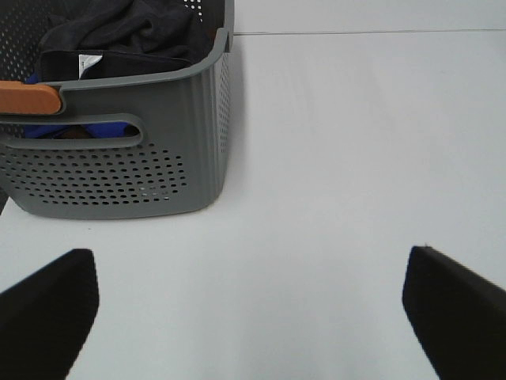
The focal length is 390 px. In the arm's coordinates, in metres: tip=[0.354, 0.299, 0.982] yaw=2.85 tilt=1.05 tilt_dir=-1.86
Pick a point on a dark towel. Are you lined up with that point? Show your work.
Dark towel: at (130, 32)
Going straight down, the gripper lands: below the picture
Offset right in the picture ≈ -0.145 m
Offset up in the picture ≈ 0.389 m
Picture right, in the arm's axes = (cos(yaw), sin(yaw)) = (cos(2.85), sin(2.85)) = (-0.958, 0.287)
Picture up, in the arm's axes = (-sin(yaw), cos(yaw)) = (-0.287, -0.958)
Move = offset right × picture right + offset up × picture up = -0.145 × (-0.958, 0.287) + 0.389 × (-0.287, -0.958) = (0.027, -0.414) m
New position = tip + move = (0.354, 0.299) + (0.027, -0.414) = (0.381, -0.115) m
Distance to move = √(0.027² + (-0.414)²) = 0.415 m
Lined up (within 0.02 m)? 0.415 ≥ 0.02, so no
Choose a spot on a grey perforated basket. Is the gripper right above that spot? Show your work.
Grey perforated basket: at (158, 161)
Going straight down, the gripper lands: below the picture
Offset right in the picture ≈ -0.084 m
Offset up in the picture ≈ 0.187 m
Picture right, in the arm's axes = (cos(yaw), sin(yaw)) = (cos(2.85), sin(2.85)) = (-0.958, 0.287)
Picture up, in the arm's axes = (-sin(yaw), cos(yaw)) = (-0.287, -0.958)
Move = offset right × picture right + offset up × picture up = -0.084 × (-0.958, 0.287) + 0.187 × (-0.287, -0.958) = (0.027, -0.203) m
New position = tip + move = (0.354, 0.299) + (0.027, -0.203) = (0.381, 0.096) m
Distance to move = √(0.027² + (-0.203)²) = 0.205 m
Lined up (within 0.02 m)? 0.205 ≥ 0.02, so no
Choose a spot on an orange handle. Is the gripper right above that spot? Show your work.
Orange handle: at (28, 98)
Going straight down, the gripper lands: below the picture
Offset right in the picture ≈ -0.162 m
Offset up in the picture ≈ 0.173 m
Picture right, in the arm's axes = (cos(yaw), sin(yaw)) = (cos(2.85), sin(2.85)) = (-0.958, 0.287)
Picture up, in the arm's axes = (-sin(yaw), cos(yaw)) = (-0.287, -0.958)
Move = offset right × picture right + offset up × picture up = -0.162 × (-0.958, 0.287) + 0.173 × (-0.287, -0.958) = (0.106, -0.212) m
New position = tip + move = (0.354, 0.299) + (0.106, -0.212) = (0.460, 0.087) m
Distance to move = √(0.106² + (-0.212)²) = 0.237 m
Lined up (within 0.02 m)? 0.237 ≥ 0.02, so no
